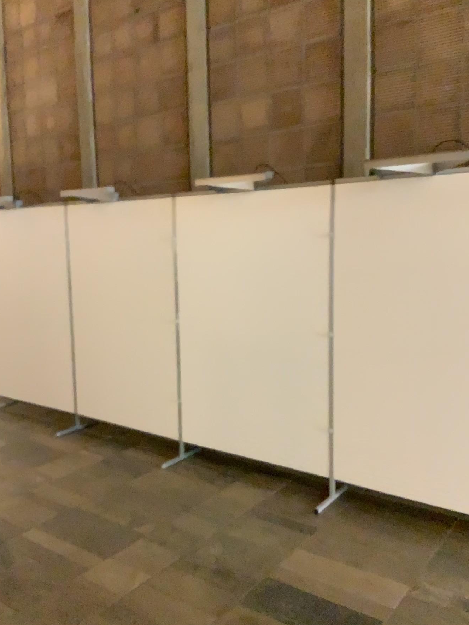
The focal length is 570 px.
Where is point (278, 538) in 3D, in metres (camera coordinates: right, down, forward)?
(0.24, 1.22, 3.11)

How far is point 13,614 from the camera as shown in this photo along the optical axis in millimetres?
2501

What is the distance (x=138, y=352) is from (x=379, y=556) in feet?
7.62

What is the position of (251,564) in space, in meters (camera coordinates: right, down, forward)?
(0.09, 1.26, 2.86)

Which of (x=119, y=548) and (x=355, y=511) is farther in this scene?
(x=355, y=511)

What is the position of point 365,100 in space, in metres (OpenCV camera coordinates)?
(0.78, -1.25, 3.37)

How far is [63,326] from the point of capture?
494cm

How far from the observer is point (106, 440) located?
4.60 meters

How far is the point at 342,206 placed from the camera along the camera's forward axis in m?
3.32

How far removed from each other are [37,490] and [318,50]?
331cm

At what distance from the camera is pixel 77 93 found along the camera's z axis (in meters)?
4.93

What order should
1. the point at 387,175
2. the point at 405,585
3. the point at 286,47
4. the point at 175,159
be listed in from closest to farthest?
the point at 405,585 → the point at 387,175 → the point at 286,47 → the point at 175,159

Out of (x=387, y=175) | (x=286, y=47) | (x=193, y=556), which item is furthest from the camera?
(x=286, y=47)

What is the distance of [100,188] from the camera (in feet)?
15.8

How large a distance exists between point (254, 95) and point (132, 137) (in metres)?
1.18

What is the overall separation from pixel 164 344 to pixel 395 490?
6.24 ft

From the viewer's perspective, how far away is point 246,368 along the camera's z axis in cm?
383

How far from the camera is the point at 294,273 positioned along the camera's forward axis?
3.54 m

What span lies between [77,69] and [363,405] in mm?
3721

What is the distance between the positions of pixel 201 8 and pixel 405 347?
2752 millimetres

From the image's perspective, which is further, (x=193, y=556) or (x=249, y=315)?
(x=249, y=315)

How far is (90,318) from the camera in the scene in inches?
187

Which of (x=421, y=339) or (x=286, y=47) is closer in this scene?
(x=421, y=339)
